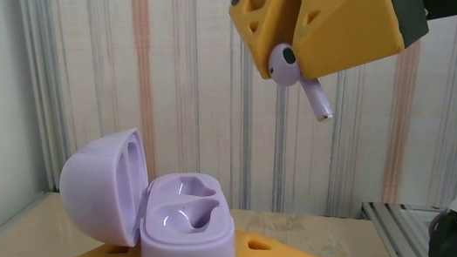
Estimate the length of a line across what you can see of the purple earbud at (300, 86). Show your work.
True span ≈ 3.2 cm
Edges: (272, 51), (326, 119)
Span in the image = √((326 - 272)² + (119 - 51)²) = 87 px
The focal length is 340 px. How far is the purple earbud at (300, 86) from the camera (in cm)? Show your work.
Distance = focal length × true span / span in the image = 340 × 3.2 / 87 = 12.5 cm
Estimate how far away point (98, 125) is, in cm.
82.2
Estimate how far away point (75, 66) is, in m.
0.794
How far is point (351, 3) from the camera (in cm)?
11.0
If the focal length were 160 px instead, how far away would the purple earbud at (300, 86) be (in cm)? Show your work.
Distance = focal length × true span / span in the image = 160 × 3.2 / 87 = 5.9 cm
